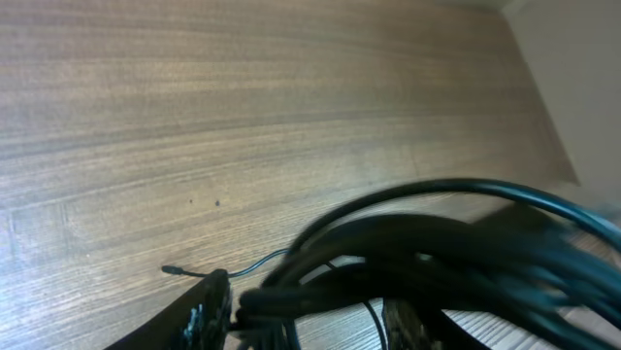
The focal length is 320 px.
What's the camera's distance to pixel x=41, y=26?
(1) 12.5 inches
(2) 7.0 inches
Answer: (1) 12.5 inches
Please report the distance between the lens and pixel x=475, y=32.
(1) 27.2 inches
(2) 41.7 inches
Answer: (1) 27.2 inches
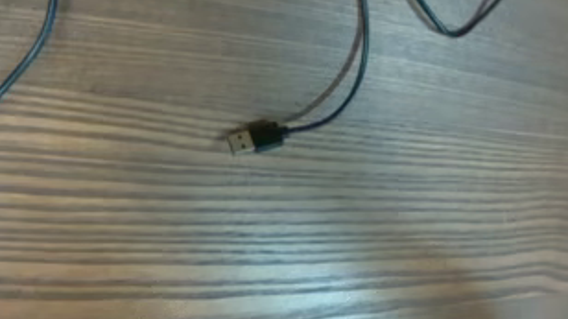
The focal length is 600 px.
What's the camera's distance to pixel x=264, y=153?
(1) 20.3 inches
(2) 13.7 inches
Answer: (2) 13.7 inches
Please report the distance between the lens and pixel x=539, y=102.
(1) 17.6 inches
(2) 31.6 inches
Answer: (1) 17.6 inches
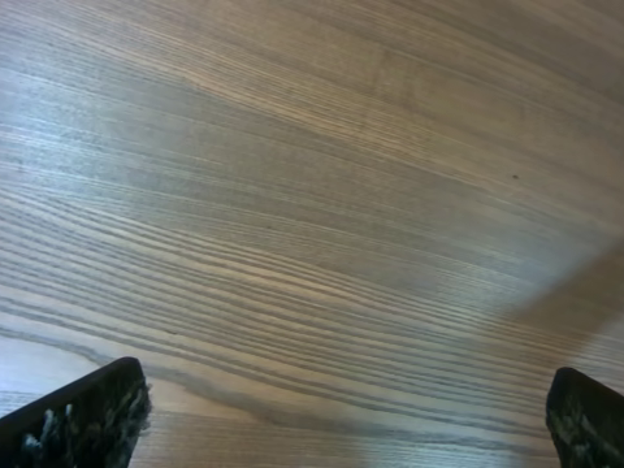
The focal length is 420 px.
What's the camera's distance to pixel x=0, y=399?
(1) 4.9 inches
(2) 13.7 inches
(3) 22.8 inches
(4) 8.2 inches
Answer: (2) 13.7 inches
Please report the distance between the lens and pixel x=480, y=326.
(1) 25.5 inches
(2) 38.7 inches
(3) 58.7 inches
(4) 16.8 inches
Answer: (4) 16.8 inches
